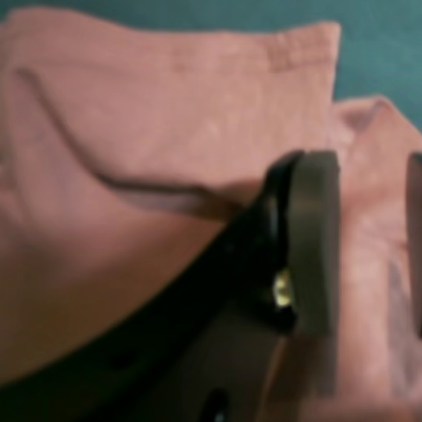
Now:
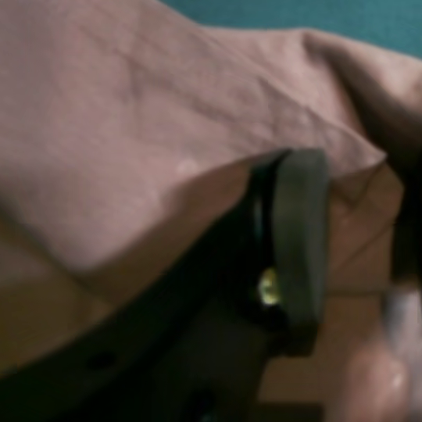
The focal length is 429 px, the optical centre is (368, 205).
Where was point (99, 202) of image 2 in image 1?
hidden
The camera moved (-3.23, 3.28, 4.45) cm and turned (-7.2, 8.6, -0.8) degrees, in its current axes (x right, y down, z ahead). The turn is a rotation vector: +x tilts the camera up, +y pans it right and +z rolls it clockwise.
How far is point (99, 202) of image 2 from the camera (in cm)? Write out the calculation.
Same point in image 1: hidden, so can't triangulate
Estimated depth: about 10.8 cm
